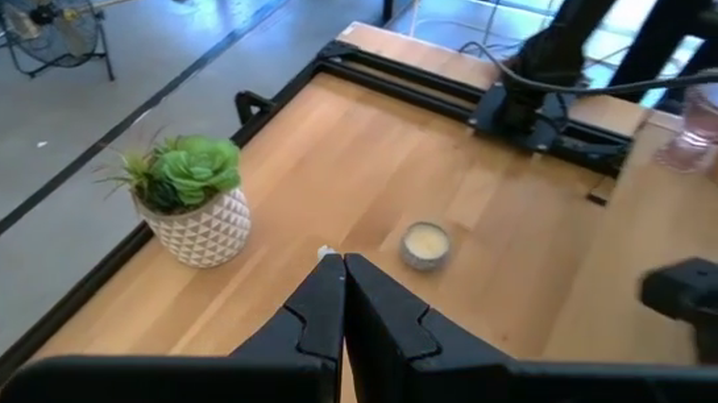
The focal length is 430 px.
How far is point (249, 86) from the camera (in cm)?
216.3
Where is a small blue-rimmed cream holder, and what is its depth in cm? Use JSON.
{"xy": [426, 244], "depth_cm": 55.0}
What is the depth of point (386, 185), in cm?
65.2
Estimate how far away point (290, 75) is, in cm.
218.4
